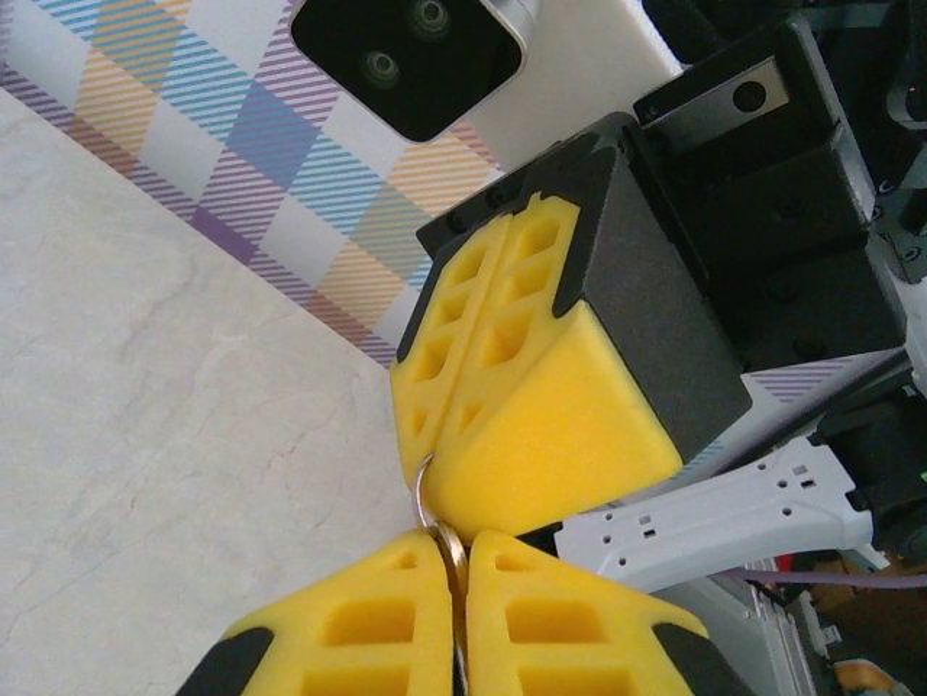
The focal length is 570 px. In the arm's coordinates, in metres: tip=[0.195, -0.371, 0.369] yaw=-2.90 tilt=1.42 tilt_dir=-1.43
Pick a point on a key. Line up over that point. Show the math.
Key: at (449, 550)
Spot straight below the gripper: (460, 565)
Gap right in the picture ~ -0.007 m
Gap up in the picture ~ -0.004 m
Picture right, in the arm's axes = (cos(yaw), sin(yaw)) = (cos(-2.90), sin(-2.90)) = (-0.971, -0.239)
Picture up, in the arm's axes = (-sin(yaw), cos(yaw)) = (0.239, -0.971)
Move = gap right * picture right + gap up * picture up = -0.007 * (-0.971, -0.239) + (-0.004) * (0.239, -0.971) = (0.006, 0.006) m
New position = tip + move = (0.195, -0.371) + (0.006, 0.006) = (0.201, -0.365) m
Length of the move = sqrt(0.006**2 + 0.006**2) = 0.008 m
Lined up to begin with (within 0.02 m)? 0.008 < 0.02, so yes
